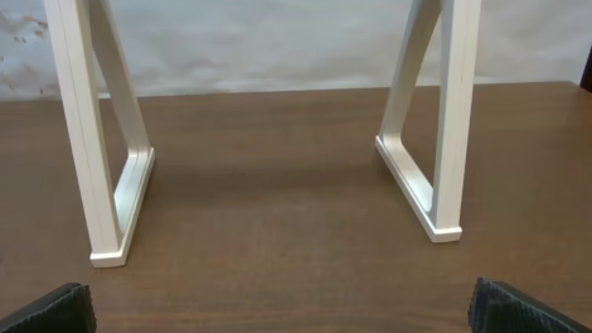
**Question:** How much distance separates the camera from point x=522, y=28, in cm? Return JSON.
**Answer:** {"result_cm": 63.4}

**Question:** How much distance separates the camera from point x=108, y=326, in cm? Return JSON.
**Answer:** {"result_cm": 28.8}

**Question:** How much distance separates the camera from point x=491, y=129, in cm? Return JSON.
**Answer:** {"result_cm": 53.4}

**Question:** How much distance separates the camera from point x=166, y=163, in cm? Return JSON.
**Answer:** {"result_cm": 46.2}

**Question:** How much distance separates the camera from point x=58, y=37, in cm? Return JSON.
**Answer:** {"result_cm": 27.2}

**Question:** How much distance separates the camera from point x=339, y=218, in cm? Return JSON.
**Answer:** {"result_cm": 38.8}

